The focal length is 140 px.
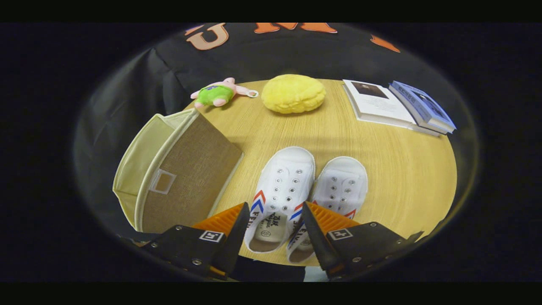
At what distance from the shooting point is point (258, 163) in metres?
0.28

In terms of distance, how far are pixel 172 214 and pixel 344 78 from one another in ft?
2.50

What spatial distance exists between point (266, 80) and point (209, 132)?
1.424 feet

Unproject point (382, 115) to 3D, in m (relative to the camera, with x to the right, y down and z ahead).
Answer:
(0.262, -0.118, 0.246)

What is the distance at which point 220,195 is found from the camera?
0.25 m

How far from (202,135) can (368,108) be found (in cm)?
36.1

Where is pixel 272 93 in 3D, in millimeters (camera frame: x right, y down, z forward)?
(-5, -164, 279)

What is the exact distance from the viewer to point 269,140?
0.31m

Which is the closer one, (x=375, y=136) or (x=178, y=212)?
(x=178, y=212)

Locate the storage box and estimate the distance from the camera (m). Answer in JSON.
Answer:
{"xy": [186, 169], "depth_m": 0.160}

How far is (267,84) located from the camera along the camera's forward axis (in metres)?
0.29

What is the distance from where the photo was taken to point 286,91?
0.26 meters

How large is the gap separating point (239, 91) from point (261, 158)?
32.7 centimetres

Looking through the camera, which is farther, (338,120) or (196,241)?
(338,120)

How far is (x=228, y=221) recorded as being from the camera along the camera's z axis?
0.10 meters

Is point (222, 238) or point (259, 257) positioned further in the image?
point (259, 257)

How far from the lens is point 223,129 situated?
37.7 cm

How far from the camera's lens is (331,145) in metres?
0.27
